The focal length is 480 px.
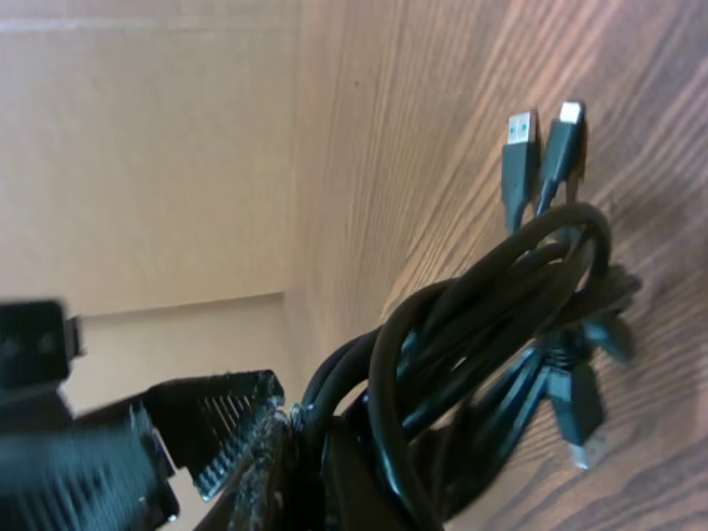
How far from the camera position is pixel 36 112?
1.970ft

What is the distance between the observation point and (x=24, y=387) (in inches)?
7.84

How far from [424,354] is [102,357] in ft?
3.73

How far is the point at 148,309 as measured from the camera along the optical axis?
42.48 inches

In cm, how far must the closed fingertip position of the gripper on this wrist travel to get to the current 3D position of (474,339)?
3.7

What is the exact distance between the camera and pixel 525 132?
0.681 ft

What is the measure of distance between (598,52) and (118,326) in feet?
3.72

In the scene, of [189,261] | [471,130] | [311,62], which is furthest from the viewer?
[189,261]

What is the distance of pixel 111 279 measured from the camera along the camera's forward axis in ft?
3.12

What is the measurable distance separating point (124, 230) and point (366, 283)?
1.851 feet

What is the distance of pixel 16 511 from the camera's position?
0.474ft

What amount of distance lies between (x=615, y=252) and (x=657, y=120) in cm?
4.8

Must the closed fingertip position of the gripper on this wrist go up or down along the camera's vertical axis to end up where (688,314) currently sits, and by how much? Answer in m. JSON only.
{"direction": "up", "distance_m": 0.019}

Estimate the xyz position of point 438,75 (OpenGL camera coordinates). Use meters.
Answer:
(0.049, 0.111, -0.284)

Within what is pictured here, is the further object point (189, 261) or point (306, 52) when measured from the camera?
point (189, 261)

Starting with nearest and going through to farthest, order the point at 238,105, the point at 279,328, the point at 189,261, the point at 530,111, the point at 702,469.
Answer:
the point at 702,469, the point at 530,111, the point at 238,105, the point at 189,261, the point at 279,328

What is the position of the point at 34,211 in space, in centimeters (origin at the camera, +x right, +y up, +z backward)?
(-52.4, 8.9, -74.5)

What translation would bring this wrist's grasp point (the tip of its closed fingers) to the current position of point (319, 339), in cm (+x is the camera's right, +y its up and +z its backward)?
(-4.9, -8.4, -66.5)

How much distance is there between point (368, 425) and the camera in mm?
84

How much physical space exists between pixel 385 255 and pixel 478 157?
0.547ft

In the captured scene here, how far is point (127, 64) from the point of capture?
1.897 feet

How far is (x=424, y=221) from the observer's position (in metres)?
0.33

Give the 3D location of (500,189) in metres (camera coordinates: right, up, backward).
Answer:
(0.072, 0.038, -0.243)

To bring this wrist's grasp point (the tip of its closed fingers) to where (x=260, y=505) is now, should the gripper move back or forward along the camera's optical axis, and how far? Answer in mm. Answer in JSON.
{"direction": "back", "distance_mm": 36}

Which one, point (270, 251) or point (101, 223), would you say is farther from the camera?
point (270, 251)

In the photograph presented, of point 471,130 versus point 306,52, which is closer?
point 471,130
